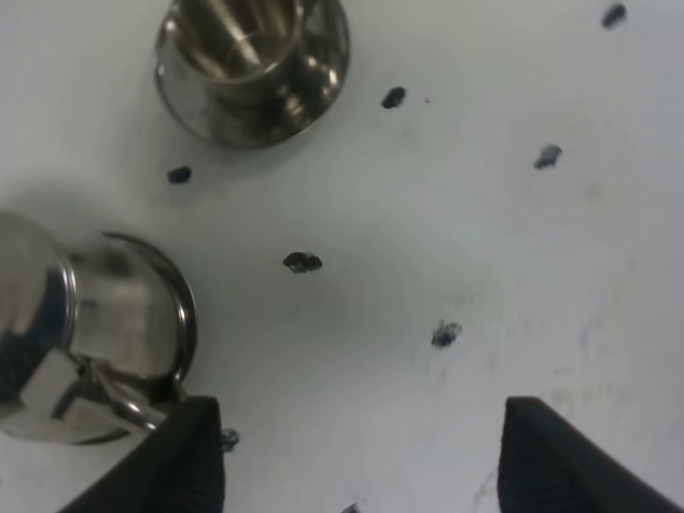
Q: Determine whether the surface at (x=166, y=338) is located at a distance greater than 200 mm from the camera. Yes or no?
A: yes
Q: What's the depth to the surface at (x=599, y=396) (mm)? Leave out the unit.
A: 265
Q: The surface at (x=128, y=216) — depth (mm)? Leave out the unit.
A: 315
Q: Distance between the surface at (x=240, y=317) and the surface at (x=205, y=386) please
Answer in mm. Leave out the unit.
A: 34
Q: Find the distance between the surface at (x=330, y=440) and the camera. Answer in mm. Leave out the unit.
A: 278
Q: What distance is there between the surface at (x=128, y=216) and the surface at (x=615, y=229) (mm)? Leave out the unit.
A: 221
